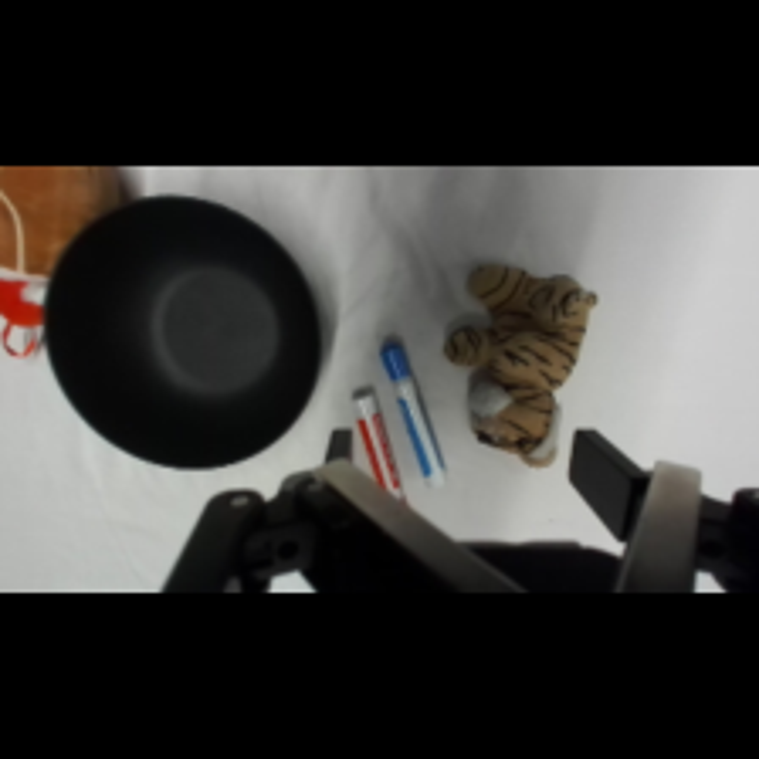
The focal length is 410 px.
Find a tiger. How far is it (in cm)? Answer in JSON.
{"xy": [516, 360], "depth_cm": 26.2}
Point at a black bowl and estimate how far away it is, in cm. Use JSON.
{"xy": [184, 330], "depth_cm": 31.5}
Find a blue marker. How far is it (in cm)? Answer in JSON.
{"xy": [411, 408], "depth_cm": 31.7}
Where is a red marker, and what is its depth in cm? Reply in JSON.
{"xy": [377, 445], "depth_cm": 32.4}
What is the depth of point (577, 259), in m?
0.309
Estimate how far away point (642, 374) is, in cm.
32.7
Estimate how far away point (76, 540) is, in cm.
35.9
